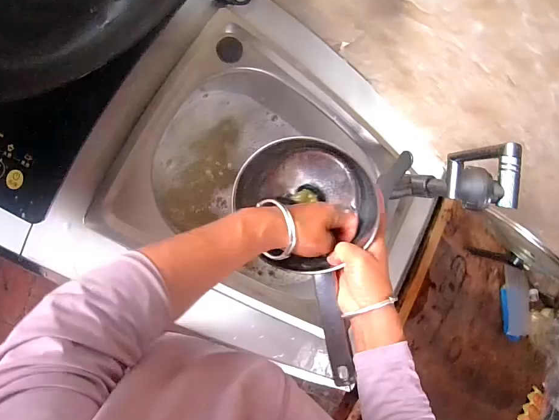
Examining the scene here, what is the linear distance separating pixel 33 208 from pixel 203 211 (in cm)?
29.7

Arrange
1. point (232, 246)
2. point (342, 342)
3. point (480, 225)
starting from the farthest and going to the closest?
point (480, 225) → point (342, 342) → point (232, 246)

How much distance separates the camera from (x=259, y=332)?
576 mm

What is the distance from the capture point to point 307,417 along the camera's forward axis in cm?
28.2

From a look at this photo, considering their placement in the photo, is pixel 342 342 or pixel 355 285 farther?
pixel 342 342

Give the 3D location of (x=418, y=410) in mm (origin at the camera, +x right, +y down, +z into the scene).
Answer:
(137, 191, 310)

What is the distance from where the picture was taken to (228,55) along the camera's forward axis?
1.620ft

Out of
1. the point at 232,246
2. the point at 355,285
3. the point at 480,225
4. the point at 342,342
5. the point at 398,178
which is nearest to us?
the point at 232,246

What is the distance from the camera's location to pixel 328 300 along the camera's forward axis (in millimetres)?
393

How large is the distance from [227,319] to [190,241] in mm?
295

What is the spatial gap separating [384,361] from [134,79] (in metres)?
0.447

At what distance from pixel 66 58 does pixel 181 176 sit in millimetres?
286

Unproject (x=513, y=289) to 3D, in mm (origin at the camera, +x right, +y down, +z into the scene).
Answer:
(623, 190, 844)

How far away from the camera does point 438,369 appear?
79.7 cm

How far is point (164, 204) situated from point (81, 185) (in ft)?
0.551

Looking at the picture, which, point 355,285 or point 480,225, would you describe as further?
point 480,225

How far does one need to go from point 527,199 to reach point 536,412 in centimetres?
116.1

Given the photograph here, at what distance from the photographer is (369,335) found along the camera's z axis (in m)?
0.345

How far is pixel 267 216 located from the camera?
1.112 feet

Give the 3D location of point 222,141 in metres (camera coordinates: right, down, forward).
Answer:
(-0.095, -0.116, 0.620)

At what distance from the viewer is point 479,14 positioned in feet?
1.229

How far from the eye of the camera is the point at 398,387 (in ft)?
1.040
